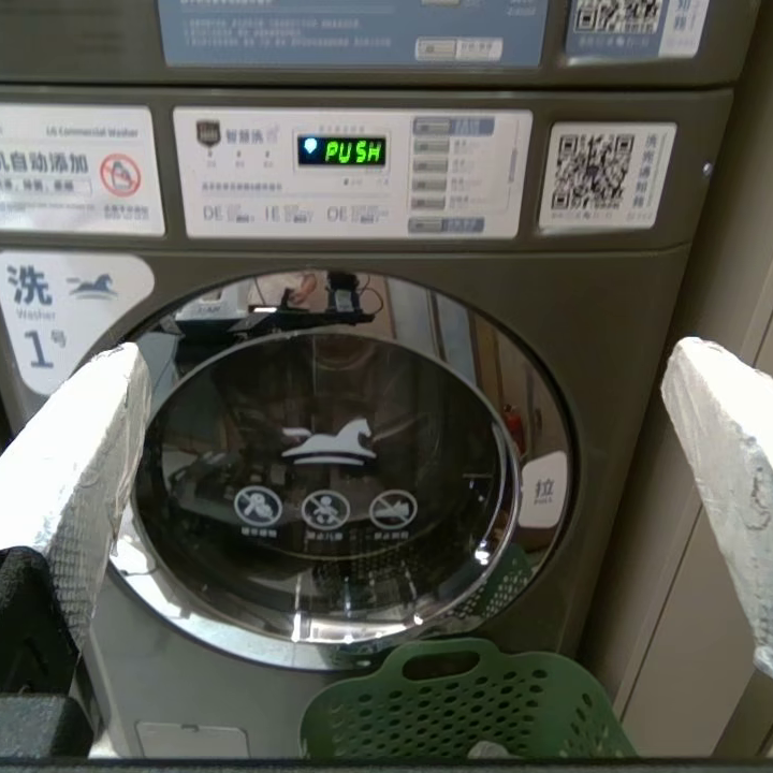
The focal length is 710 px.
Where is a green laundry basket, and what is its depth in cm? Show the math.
Position in the image: (527, 704)
Opposite edges: (314, 698), (606, 698)
Apparent size = 606 - 314 = 292 px
True size ≈ 36.9 cm
Distance from the camera = focal length * true size / apparent size = 710 * 36.9 / 292 = 89.7 cm
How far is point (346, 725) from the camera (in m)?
0.916
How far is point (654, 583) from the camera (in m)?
0.848
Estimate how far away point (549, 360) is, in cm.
68.7
